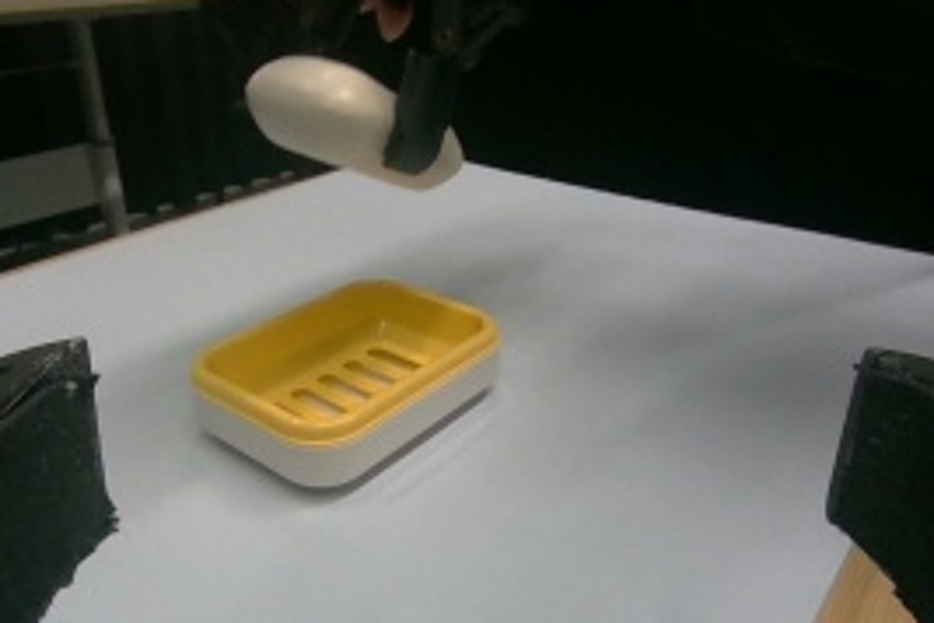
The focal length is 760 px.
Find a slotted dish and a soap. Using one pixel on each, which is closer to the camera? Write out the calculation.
Slotted dish: pixel (344, 376), depth ≈ 37.1 cm
Soap: pixel (344, 117), depth ≈ 25.0 cm
Depths: 25.0 < 37.1
Closer to the camera: soap
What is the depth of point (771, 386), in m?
0.378
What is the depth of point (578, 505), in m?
0.300
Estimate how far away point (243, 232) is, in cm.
58.8
